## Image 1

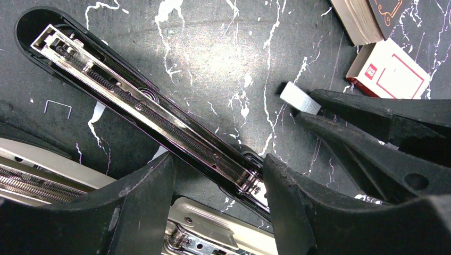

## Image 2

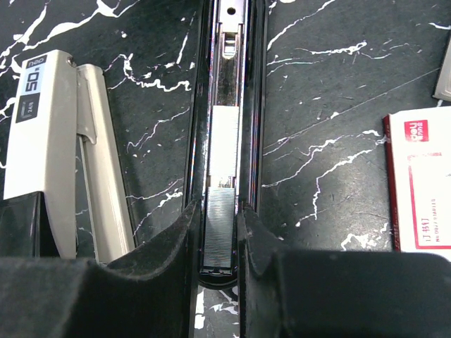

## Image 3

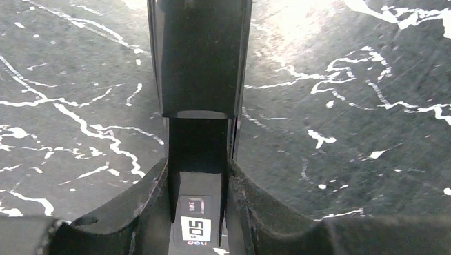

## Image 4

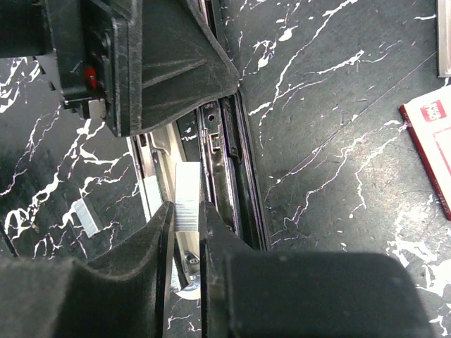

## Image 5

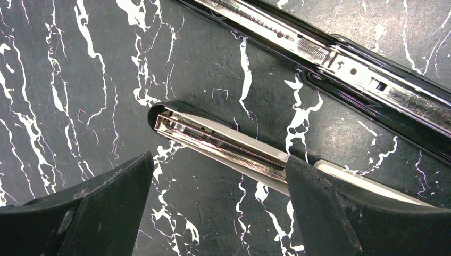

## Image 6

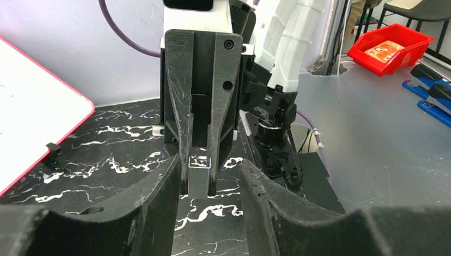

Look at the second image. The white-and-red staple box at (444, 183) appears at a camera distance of 5.1 inches.
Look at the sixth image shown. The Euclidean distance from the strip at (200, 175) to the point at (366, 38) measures 31.7 inches.
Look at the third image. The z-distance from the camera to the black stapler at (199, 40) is 3.4 inches.
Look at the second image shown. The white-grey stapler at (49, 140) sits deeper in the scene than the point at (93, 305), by 4.1 inches.
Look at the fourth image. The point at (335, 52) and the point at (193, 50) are 3.8 inches apart.
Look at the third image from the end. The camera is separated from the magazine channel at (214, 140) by 7.9 inches.
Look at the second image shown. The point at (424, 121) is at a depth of 5.2 inches.
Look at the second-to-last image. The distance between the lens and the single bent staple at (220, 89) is 7.4 inches.
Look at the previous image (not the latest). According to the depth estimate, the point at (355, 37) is 6.1 inches from the camera.
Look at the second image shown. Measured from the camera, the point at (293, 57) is 6.4 inches away.
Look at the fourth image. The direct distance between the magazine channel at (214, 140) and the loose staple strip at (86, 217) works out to 5.1 inches.
